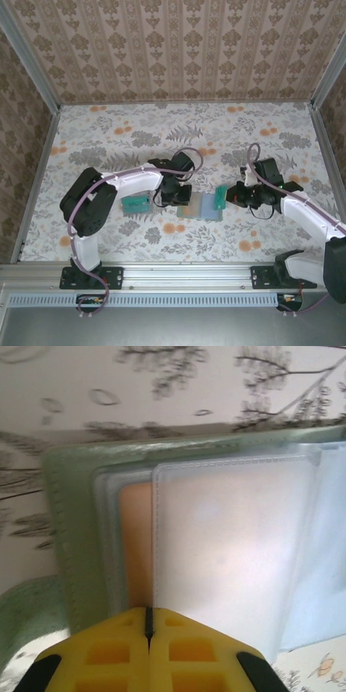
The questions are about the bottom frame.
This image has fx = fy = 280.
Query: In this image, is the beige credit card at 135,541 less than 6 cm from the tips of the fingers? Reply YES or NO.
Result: YES
